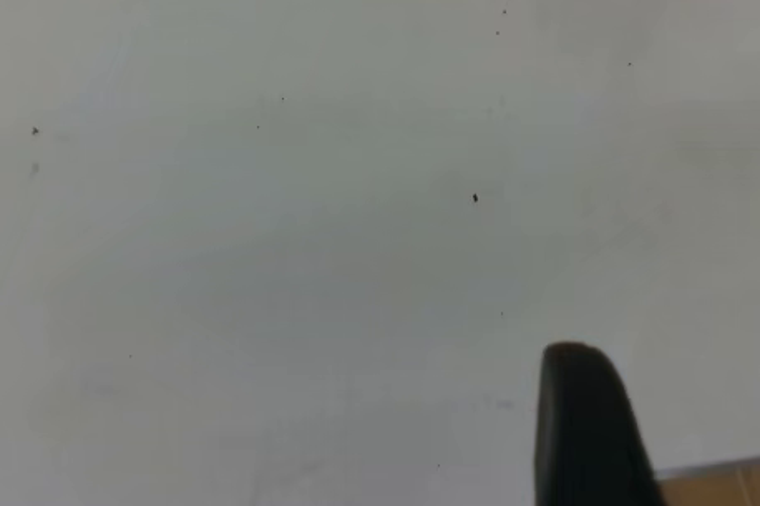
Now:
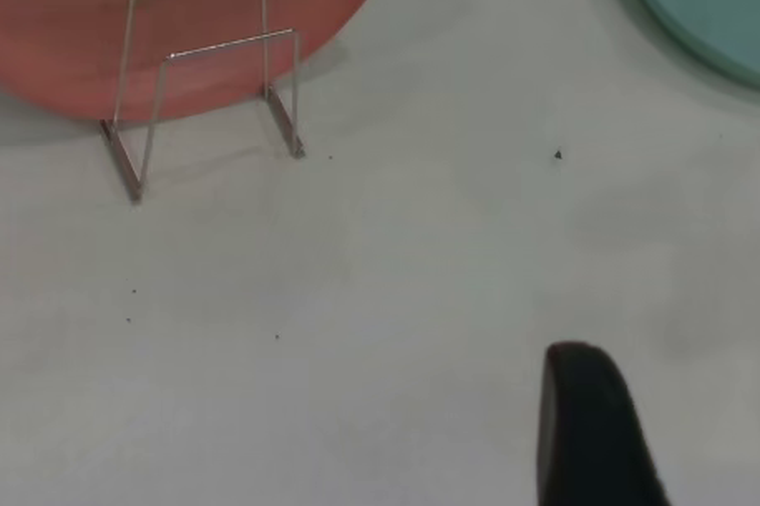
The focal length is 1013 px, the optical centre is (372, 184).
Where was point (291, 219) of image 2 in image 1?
out of view
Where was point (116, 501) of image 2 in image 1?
[472, 168]
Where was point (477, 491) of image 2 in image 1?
out of view
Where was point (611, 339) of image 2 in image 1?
out of view
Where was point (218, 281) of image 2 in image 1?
[580, 13]
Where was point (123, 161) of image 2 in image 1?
out of view
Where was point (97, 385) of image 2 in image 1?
[465, 80]
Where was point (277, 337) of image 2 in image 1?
[629, 66]
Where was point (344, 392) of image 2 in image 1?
[687, 119]
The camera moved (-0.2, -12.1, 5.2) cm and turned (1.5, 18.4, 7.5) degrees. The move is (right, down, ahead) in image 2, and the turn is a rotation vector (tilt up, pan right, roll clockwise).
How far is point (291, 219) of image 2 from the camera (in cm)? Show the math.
Same point in image 1: out of view, so can't triangulate
Estimated depth ~ 49.7 cm
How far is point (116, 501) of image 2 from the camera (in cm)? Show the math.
Same point in image 1: (472, 168)
Lens distortion: small
With the camera's turn undone = (472, 168) rotated by (-1.5, -18.4, -7.5) degrees = (142, 203)
Shift in y = 203 - 501 = -298 px
Pixels from centre = 203 - 184 = 19 px
Depth = (focal length * move down - pixels from centre * move ahead) / shift = (1013 * (-12.1) - 19 * 5.2) / (-298) = (-12257.3 - 98.8) / (-298) = -12356.1 / (-298) = 41.5 cm
